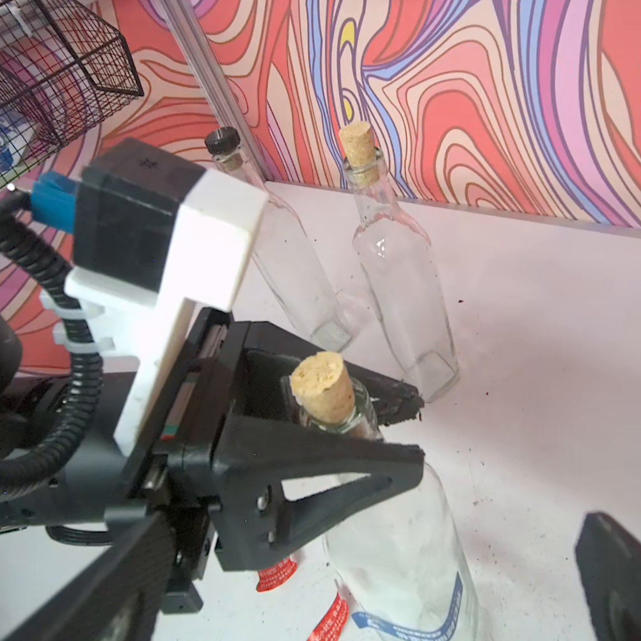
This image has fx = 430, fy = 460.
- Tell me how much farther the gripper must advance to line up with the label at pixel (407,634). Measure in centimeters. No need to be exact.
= 7
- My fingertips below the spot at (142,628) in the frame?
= no
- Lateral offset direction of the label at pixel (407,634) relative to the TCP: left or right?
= right
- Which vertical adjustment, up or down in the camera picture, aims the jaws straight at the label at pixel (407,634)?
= down
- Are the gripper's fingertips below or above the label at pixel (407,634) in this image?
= above
